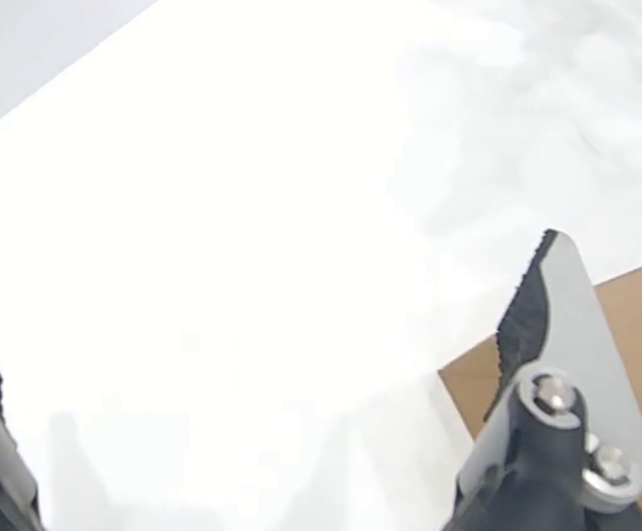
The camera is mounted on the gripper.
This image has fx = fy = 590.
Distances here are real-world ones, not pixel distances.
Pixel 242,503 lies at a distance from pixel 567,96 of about three hundred sixty-three millimetres.
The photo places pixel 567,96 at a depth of four hundred forty millimetres.
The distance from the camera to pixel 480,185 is three hundred seventy-four millimetres.
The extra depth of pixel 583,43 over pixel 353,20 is sixty-six millimetres.
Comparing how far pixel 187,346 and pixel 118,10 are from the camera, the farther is pixel 118,10.
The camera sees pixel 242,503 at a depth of two hundred forty-six millimetres.
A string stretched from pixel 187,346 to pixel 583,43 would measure four hundred six millimetres.
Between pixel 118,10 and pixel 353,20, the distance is nine hundred fifty-nine millimetres.
